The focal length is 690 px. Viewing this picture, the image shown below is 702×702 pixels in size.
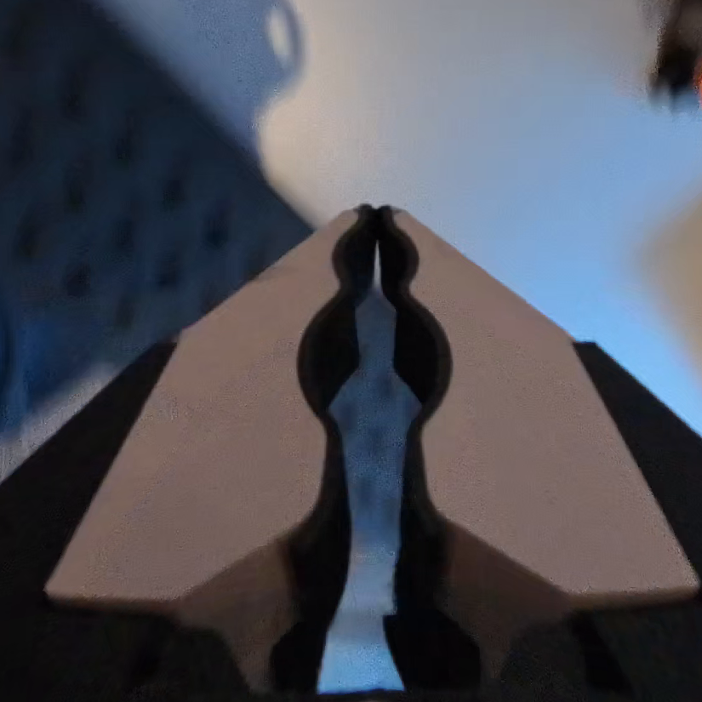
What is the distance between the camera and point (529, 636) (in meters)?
0.063

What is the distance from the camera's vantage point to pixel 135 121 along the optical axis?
0.740 ft

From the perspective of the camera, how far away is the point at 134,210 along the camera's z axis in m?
0.242

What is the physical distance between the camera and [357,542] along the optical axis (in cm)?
36.9

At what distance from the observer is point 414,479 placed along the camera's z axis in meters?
0.078

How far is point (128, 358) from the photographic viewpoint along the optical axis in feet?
0.905

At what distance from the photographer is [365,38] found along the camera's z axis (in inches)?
9.67

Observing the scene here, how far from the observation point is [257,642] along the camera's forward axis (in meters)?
0.078

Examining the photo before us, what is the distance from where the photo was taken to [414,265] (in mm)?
112
